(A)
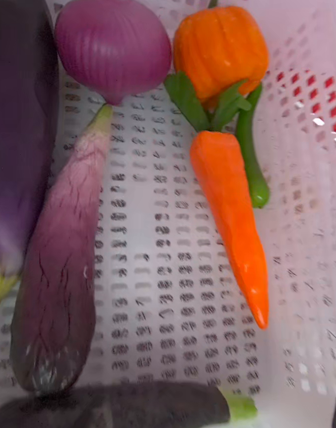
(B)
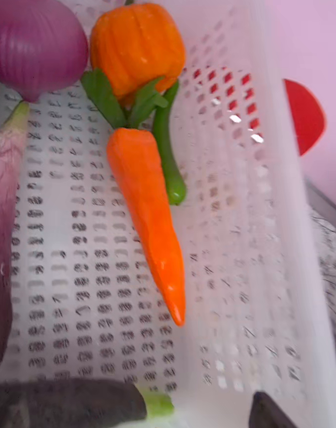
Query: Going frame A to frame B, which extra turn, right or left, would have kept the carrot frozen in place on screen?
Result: left
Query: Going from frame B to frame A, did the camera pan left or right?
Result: left
